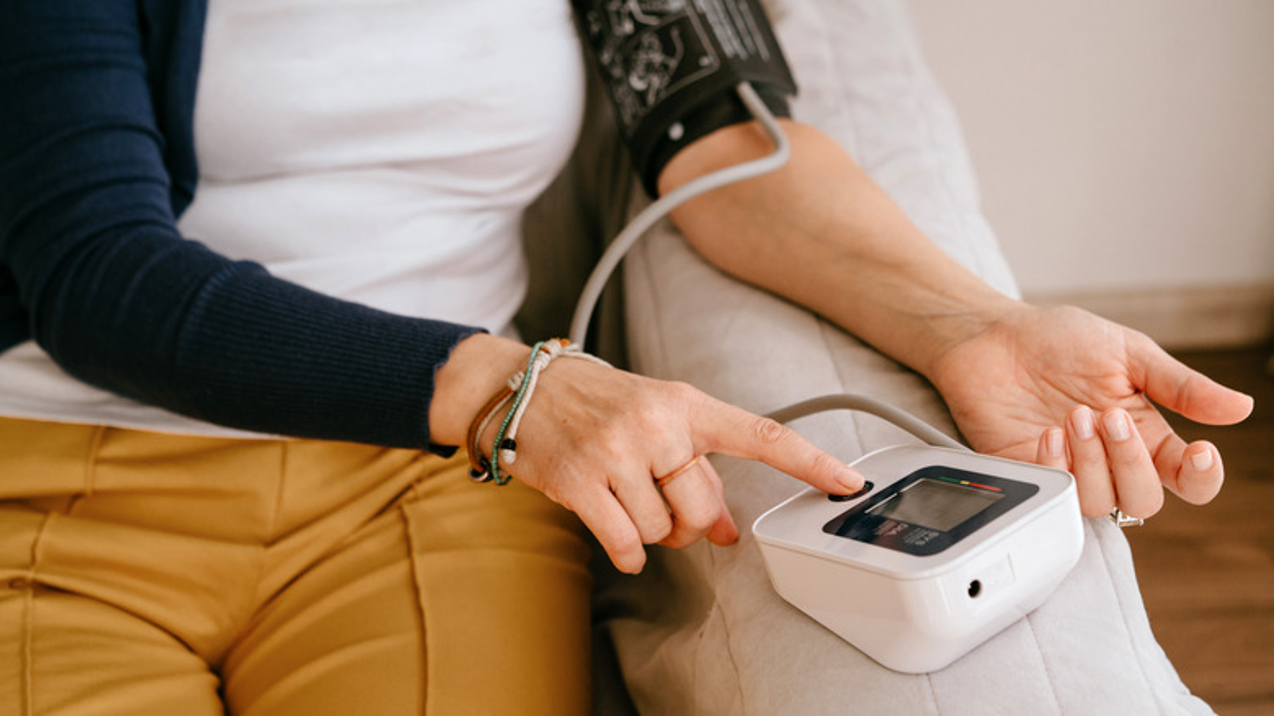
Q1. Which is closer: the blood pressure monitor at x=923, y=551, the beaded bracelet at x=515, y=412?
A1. the blood pressure monitor

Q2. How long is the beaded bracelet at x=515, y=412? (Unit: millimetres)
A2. 73 millimetres

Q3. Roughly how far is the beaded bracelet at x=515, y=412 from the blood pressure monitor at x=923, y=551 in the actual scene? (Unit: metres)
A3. 0.188 metres

